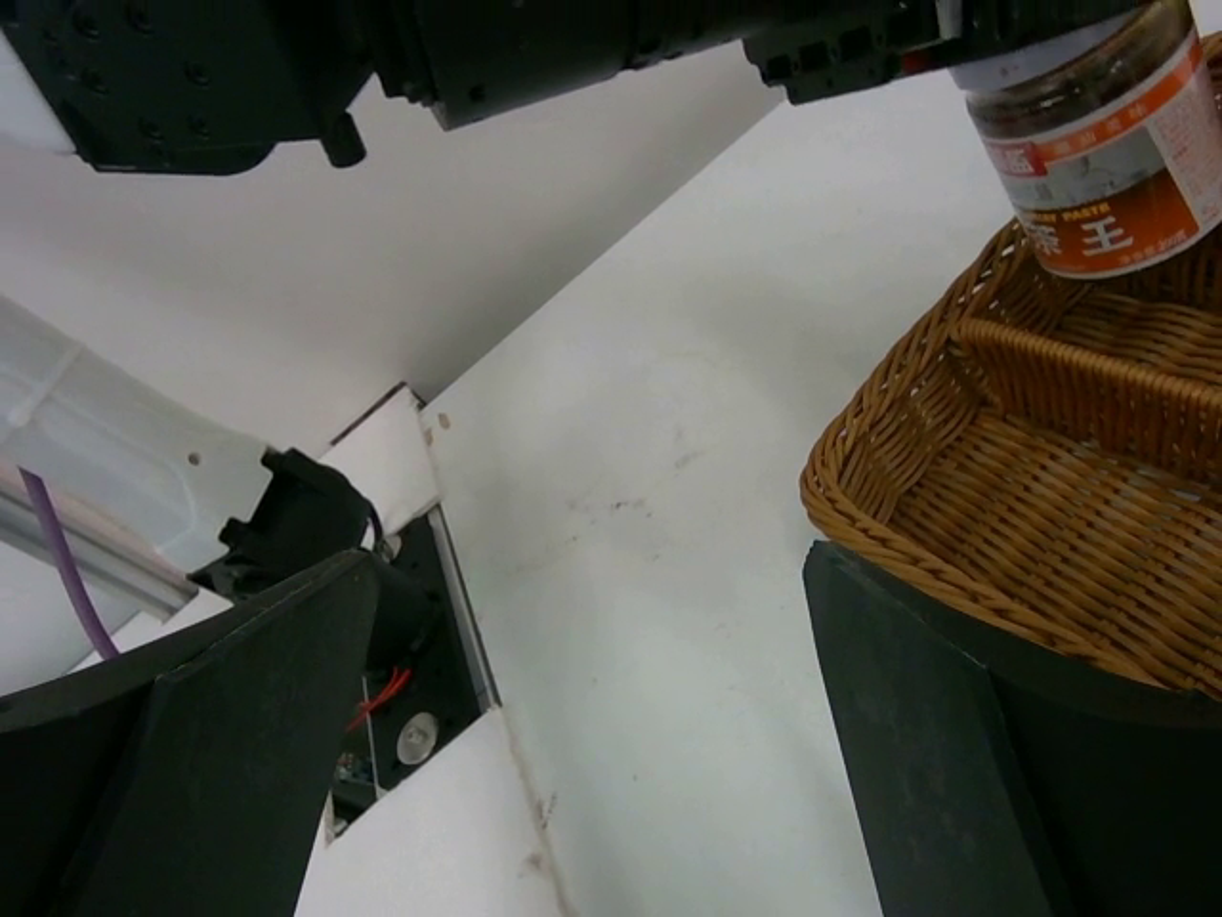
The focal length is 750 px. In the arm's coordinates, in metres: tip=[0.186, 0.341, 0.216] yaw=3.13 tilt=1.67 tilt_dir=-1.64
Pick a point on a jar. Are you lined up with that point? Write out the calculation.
Jar: pixel (1096, 119)
Spot straight below the gripper: (893, 857)
Offset right in the image ≈ 0.142 m
Offset up in the image ≈ 0.120 m
Image right, in the arm's axes = (cos(yaw), sin(yaw)) = (cos(3.13), sin(3.13)) = (-1.000, 0.012)
Image up, in the arm's axes = (-sin(yaw), cos(yaw)) = (-0.012, -1.000)
Move = offset right * image right + offset up * image up = 0.142 * (-1.000, 0.012) + 0.120 * (-0.012, -1.000) = (-0.143, -0.118) m
Goal = tip + move = (0.186, 0.341) + (-0.143, -0.118) = (0.043, 0.223) m
Distance to move = sqrt((-0.143)^2 + (-0.118)^2) = 0.185 m
Lined up (within 0.02 m)? 0.185 >= 0.02, so no
